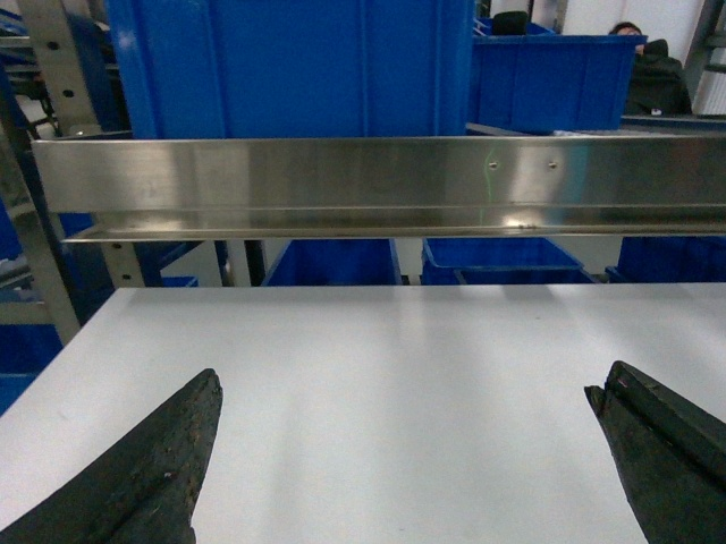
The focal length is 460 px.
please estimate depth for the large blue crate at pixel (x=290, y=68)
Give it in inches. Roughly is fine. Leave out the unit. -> 16
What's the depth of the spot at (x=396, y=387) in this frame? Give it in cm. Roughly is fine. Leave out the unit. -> 40
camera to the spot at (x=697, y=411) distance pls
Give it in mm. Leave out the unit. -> 81
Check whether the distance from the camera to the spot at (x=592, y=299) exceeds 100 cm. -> no
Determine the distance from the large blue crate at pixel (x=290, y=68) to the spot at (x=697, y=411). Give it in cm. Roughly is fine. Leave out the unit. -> 42
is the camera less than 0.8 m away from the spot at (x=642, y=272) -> no
